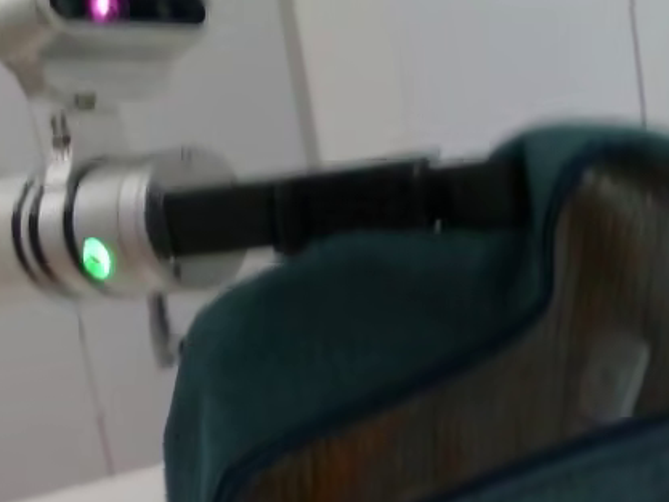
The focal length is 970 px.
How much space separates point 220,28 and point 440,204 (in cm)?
119.1

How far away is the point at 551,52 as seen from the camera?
77.1 centimetres

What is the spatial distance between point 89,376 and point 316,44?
59.9 centimetres

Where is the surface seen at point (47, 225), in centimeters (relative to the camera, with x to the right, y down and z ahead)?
(-11.6, -1.0, 40.5)

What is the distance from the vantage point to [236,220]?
0.357 meters

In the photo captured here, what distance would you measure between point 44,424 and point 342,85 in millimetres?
682

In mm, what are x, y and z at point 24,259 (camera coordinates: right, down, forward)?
(-128, 4, 416)

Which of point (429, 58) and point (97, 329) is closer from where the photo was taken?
point (429, 58)

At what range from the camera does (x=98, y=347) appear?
1481 mm

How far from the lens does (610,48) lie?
697mm

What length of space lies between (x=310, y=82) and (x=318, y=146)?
9.3 centimetres

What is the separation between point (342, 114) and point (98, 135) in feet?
3.008

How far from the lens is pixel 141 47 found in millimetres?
404

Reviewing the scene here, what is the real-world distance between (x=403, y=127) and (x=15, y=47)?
0.743 meters

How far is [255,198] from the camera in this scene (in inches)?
13.79

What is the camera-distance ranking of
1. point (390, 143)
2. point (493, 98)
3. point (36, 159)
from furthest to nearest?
1. point (36, 159)
2. point (390, 143)
3. point (493, 98)

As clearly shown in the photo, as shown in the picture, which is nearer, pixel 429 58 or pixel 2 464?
pixel 429 58

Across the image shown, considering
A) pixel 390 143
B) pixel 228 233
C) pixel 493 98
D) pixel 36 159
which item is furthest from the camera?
pixel 36 159

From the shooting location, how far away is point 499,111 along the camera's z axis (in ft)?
2.843

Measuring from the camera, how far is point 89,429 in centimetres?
149.9

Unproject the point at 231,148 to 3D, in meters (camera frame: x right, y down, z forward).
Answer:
(-0.152, -0.152, 1.464)

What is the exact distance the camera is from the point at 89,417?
1.497 metres

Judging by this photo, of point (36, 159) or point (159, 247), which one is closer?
point (159, 247)
